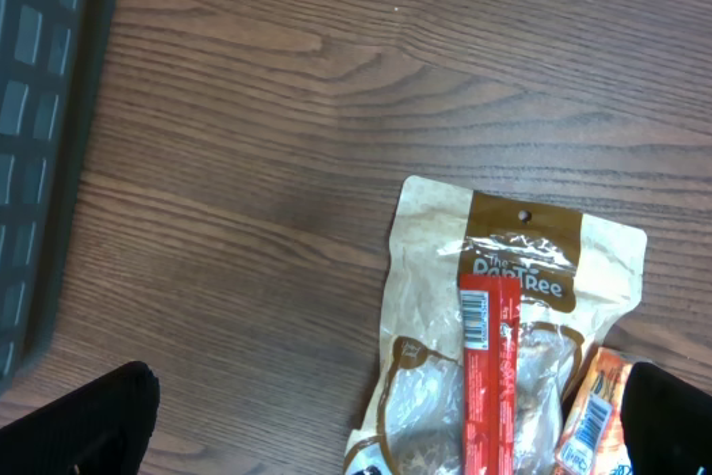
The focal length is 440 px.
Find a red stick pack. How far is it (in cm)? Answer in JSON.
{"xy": [487, 292], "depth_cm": 24.6}
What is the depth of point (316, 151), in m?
0.281
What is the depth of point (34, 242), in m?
0.252
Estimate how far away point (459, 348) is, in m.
0.259
